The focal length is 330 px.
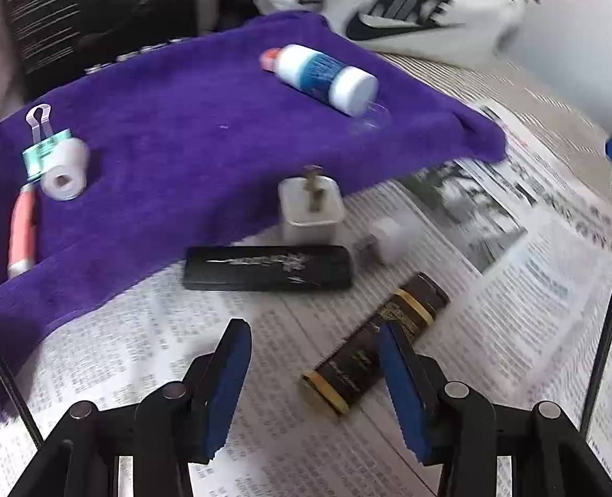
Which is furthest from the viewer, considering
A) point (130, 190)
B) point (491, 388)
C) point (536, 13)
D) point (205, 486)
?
point (536, 13)

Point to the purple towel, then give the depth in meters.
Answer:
(193,152), 0.200 meters

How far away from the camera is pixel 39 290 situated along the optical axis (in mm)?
111

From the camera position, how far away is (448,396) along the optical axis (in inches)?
2.84

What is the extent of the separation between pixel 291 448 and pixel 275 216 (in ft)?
0.367

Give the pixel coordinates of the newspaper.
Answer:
(506, 278)

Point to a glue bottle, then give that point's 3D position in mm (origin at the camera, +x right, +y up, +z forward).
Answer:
(320, 76), at (10, 125, 216)

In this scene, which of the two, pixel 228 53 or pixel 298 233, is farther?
pixel 228 53

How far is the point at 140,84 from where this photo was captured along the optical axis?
0.239m

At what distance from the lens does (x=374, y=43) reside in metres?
0.306

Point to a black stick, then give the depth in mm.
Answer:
[266,268], 148 mm

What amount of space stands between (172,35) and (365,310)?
345mm

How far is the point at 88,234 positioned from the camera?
0.160m

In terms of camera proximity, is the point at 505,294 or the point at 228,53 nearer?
the point at 505,294

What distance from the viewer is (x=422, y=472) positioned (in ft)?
0.346

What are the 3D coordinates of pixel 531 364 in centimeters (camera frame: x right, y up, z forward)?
(11.4, -5.9, 13.0)

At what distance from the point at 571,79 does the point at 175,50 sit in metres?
0.638

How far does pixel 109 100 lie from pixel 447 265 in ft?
0.966

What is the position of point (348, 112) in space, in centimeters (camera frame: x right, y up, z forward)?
(3.0, 9.9, 22.3)

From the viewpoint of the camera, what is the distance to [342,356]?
127 millimetres

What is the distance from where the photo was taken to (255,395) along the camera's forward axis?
0.413 feet
